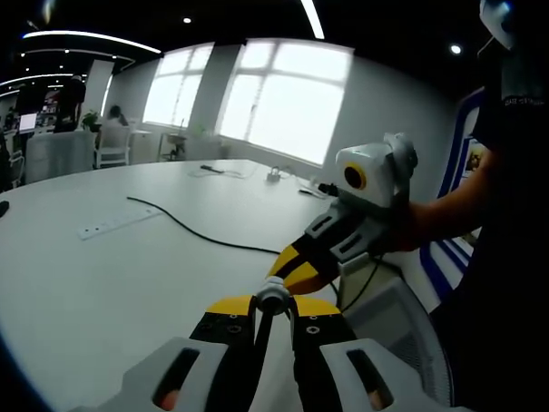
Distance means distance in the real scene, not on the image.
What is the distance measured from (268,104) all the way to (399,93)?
1.871 meters

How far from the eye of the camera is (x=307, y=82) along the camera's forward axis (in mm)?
2250

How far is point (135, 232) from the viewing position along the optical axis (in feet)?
1.350

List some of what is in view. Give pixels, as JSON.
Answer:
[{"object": "white cable gland", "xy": [273, 294]}]

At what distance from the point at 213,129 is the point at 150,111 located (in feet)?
7.814

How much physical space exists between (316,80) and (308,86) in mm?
154

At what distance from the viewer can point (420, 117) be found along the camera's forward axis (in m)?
1.692

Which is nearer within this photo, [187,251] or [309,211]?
[187,251]

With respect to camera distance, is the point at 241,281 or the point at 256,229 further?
the point at 256,229

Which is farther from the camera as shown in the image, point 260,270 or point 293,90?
point 293,90

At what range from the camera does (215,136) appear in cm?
293.0

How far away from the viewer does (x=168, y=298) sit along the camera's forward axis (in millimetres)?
285

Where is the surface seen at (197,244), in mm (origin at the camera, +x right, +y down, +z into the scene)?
(-204, 101, 472)

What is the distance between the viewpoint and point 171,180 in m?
0.868

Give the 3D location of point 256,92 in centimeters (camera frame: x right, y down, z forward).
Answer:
(-27.3, -175.2, 257.3)

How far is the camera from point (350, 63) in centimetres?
193.1

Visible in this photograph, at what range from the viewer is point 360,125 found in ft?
6.775

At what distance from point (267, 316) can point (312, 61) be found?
301.1 cm
